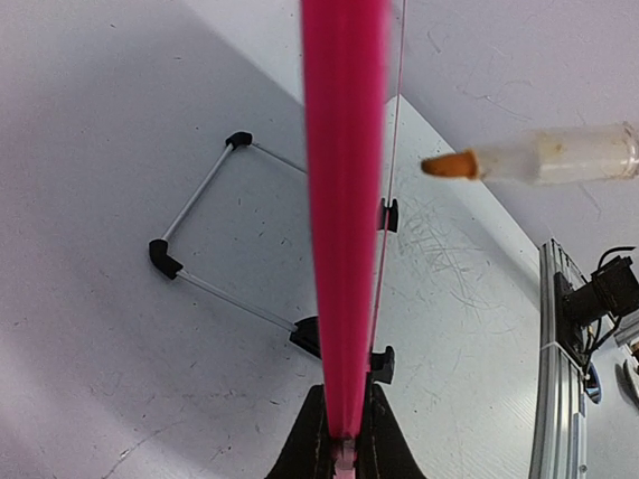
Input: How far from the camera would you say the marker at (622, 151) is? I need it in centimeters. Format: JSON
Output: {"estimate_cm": 5.4}
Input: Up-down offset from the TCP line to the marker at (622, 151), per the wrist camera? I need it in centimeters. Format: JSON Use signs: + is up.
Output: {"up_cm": 7.2}
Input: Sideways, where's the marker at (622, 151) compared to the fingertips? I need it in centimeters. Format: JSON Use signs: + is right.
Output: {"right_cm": 4.7}
